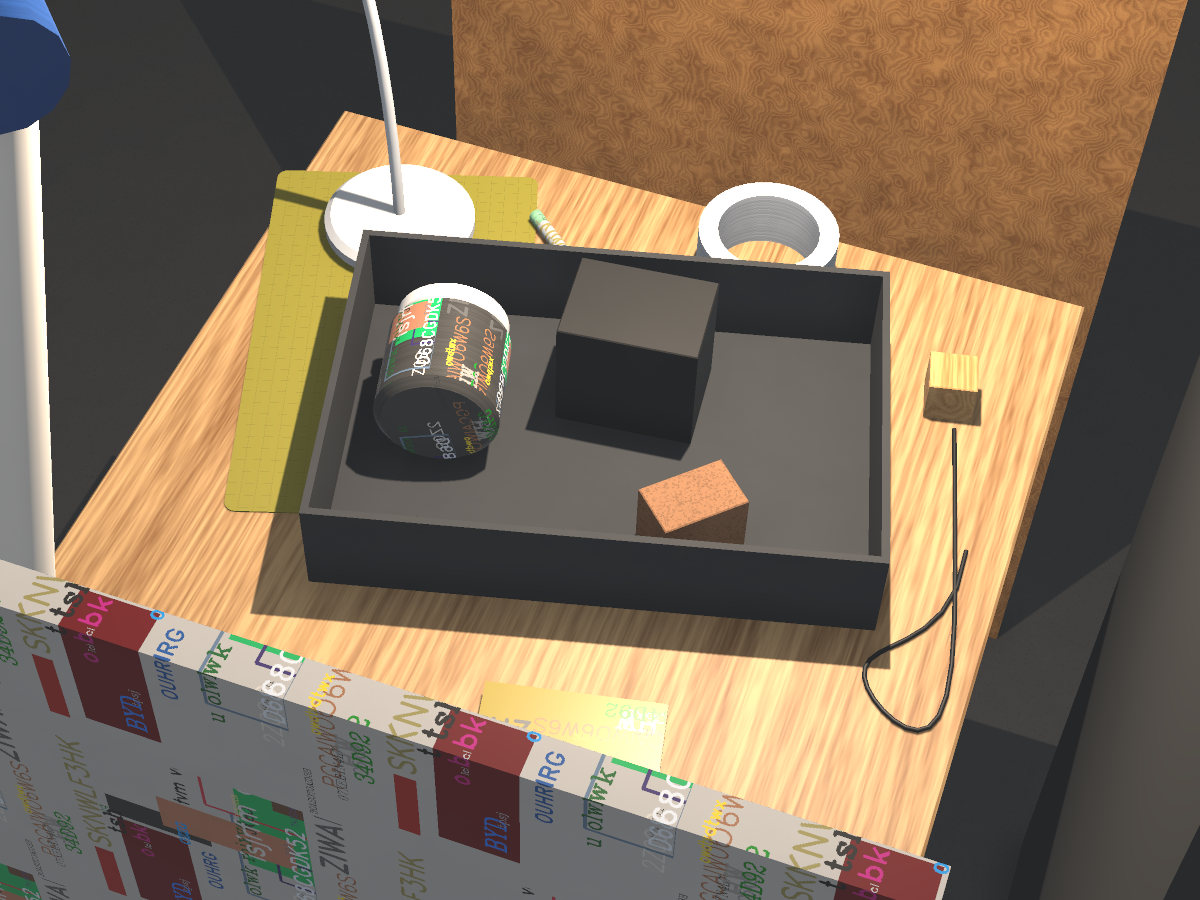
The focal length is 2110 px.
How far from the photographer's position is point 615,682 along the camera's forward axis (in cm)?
137.4

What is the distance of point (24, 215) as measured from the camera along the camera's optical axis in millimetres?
988

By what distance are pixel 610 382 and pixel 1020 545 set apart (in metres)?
0.88

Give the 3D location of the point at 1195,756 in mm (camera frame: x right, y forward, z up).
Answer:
(243, 860, -125)

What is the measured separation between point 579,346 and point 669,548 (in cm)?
17.3

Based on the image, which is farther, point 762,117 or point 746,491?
point 762,117

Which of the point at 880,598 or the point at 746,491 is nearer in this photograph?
the point at 880,598

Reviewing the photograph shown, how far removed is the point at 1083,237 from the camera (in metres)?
1.88

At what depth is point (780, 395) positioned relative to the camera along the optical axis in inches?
60.18

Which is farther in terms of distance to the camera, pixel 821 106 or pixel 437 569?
pixel 821 106

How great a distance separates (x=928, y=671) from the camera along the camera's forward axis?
4.544 feet

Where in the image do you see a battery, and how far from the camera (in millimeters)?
[546, 228], 1621 millimeters

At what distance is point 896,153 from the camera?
1881mm

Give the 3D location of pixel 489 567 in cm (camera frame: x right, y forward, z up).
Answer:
(-7.3, 138.7, -7.7)

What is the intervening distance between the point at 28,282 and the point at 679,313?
0.55 m

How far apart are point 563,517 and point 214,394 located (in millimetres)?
276

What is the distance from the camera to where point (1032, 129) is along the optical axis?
71.23 inches

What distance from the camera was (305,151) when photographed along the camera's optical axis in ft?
9.27
